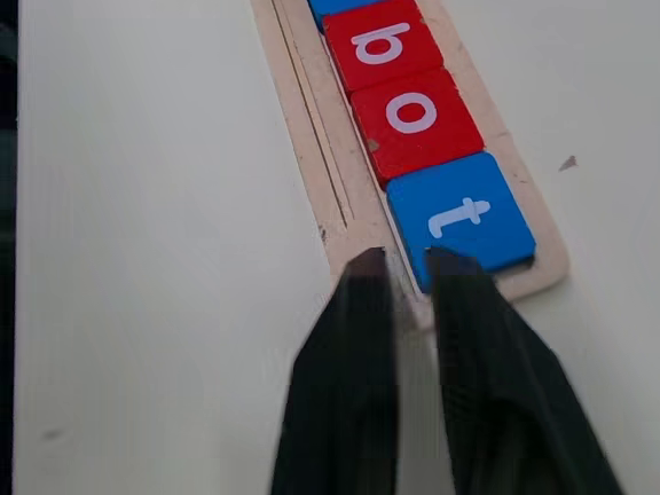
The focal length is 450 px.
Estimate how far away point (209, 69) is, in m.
0.15
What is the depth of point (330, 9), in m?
0.14
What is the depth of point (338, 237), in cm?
12.2
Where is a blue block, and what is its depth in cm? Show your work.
Position in the image: (456, 205)
Edges: (403, 240), (513, 200)
Size in the image = √((513 − 403)² + (240 − 200)²) = 117 px
Physical size ≈ 3.1 cm
Distance = focal length × physical size / size in the image = 450 × 3.1 / 117 = 11.9 cm
